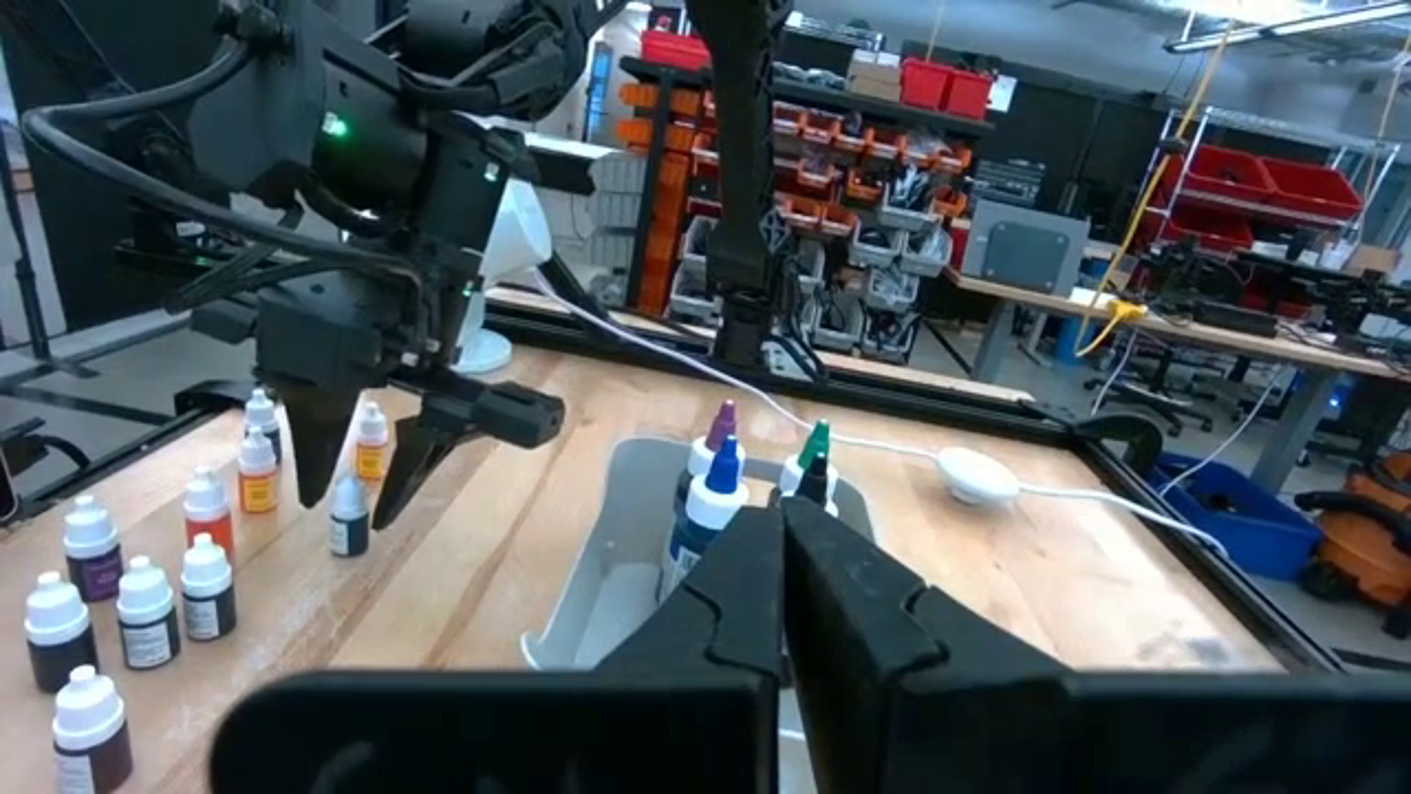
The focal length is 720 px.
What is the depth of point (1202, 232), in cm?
348.0
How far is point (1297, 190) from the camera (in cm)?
337.7
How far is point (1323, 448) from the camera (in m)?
3.179
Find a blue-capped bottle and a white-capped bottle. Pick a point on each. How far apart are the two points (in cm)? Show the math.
Blue-capped bottle: at (717, 497), depth ≈ 31.4 cm
White-capped bottle: at (148, 636), depth ≈ 28.9 cm
Difference across the image ≈ 23.7 cm
Depth difference = 31.4 - 28.9 = 2.5 cm
Total distance = √(difference across the image² + depth difference²) = √(23.7² + 2.5²) = 23.8 cm
